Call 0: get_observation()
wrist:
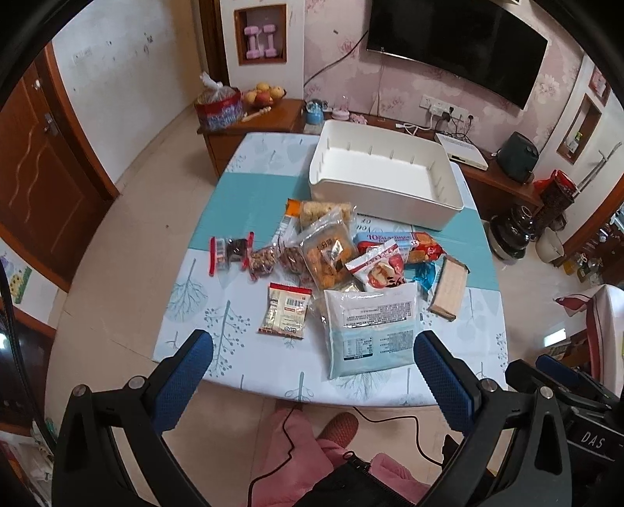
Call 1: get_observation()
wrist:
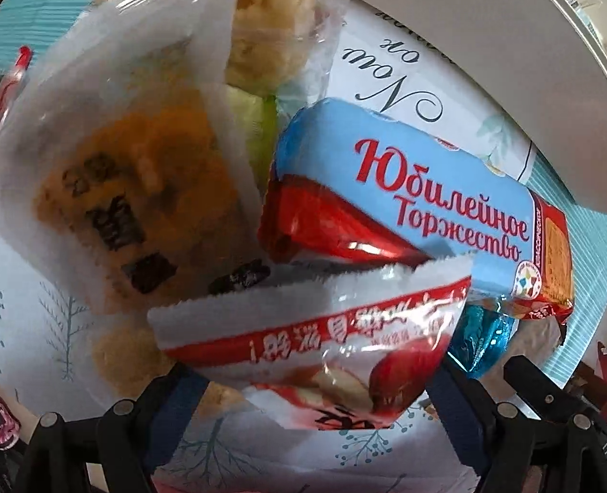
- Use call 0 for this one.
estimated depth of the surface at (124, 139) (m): 1.32
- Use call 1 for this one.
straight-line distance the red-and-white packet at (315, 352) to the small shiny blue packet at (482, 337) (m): 0.10
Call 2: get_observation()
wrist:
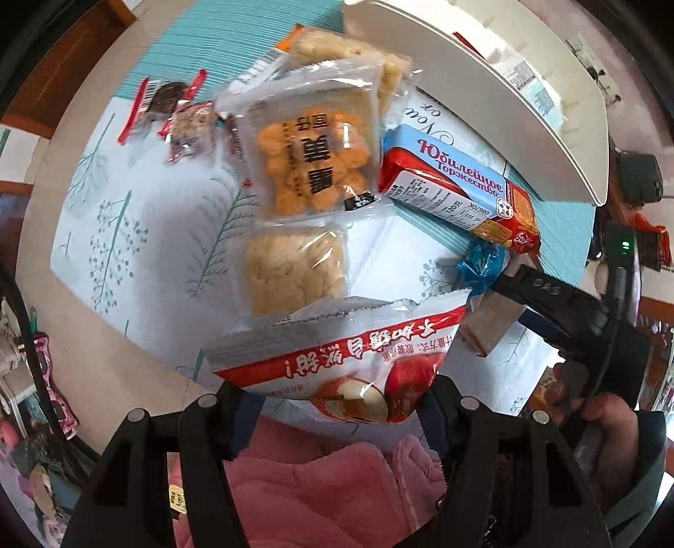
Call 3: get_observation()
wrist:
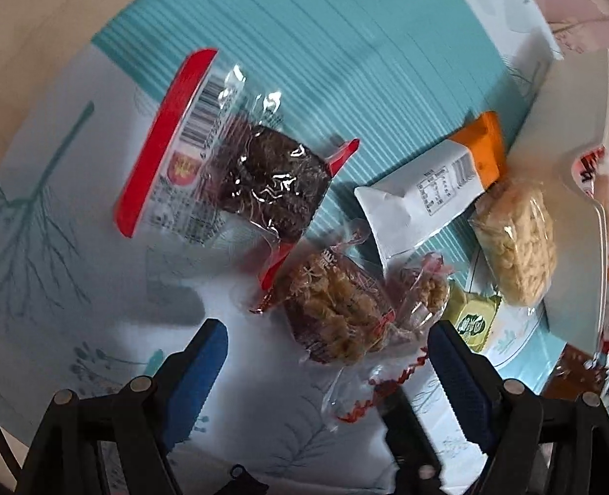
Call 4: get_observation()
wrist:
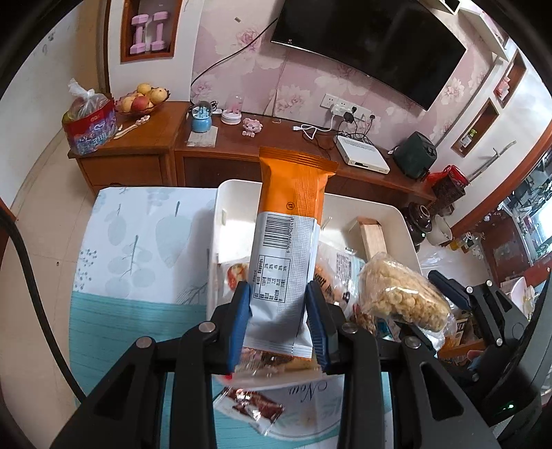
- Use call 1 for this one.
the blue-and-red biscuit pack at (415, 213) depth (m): 0.08
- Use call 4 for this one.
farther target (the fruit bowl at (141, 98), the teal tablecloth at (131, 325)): fruit bowl
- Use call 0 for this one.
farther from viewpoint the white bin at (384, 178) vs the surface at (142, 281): surface at (142, 281)
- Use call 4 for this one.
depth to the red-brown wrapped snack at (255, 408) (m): 0.20
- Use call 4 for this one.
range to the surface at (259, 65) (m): 0.83
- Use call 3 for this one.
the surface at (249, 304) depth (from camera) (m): 0.14
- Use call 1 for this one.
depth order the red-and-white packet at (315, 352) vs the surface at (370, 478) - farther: surface at (370, 478)
